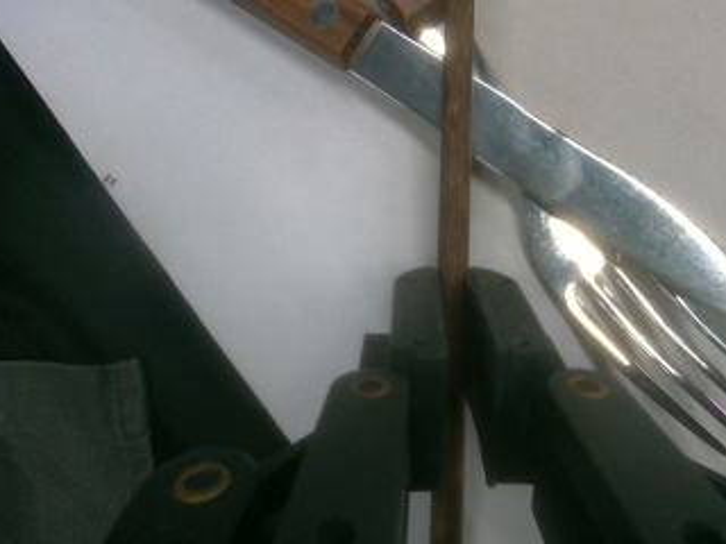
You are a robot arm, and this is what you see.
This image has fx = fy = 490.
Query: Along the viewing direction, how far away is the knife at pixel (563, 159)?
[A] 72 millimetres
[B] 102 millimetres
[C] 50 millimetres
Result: [B]
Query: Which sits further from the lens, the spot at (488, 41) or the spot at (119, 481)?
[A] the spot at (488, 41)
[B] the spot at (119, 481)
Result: [B]
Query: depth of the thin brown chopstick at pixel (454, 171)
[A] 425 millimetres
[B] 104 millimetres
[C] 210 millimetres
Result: [B]
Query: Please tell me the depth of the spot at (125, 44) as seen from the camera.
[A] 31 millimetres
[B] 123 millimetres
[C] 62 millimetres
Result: [B]
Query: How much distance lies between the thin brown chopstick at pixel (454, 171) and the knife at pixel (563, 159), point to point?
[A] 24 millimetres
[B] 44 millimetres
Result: [A]
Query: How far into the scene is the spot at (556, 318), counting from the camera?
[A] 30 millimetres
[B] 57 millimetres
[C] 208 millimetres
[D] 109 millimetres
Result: [D]
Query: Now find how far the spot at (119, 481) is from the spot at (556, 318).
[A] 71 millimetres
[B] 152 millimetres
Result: [B]
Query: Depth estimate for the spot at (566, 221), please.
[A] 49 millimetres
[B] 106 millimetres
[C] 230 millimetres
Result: [B]
